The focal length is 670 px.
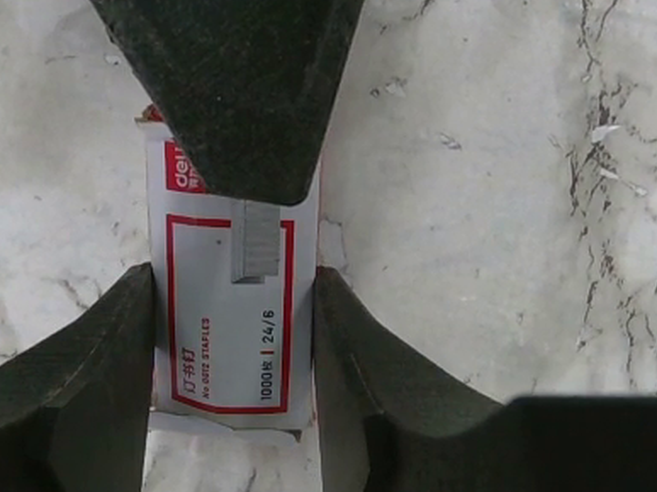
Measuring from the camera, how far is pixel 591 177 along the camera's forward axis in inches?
6.42

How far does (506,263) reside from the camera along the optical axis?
166 mm

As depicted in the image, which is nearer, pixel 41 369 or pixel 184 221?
pixel 41 369

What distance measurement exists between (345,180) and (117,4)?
0.104 m

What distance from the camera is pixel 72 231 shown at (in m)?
0.168

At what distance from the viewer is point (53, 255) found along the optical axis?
16.9 cm

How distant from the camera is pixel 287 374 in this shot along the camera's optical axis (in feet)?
0.471

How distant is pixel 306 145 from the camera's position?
2.96 inches

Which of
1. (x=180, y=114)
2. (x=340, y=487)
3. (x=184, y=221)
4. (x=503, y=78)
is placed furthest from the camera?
(x=503, y=78)

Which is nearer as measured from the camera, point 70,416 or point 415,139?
point 70,416

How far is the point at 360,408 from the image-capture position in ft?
0.252

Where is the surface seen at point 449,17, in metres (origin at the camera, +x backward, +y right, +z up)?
(-0.160, 0.029, 0.055)

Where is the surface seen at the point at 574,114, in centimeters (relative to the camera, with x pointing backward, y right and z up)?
(-16.2, 5.8, 3.1)

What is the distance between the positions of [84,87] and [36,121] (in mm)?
16

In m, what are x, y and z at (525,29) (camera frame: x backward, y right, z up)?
(-0.160, 0.047, 0.052)

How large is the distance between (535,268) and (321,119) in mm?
106

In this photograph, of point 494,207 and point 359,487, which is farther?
point 494,207

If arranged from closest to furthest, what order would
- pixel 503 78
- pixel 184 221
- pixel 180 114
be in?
pixel 180 114 < pixel 184 221 < pixel 503 78

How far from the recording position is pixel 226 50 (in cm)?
6.9

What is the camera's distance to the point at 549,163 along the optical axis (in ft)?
0.535

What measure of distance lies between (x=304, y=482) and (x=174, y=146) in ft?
0.311

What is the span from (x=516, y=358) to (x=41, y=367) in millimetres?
117
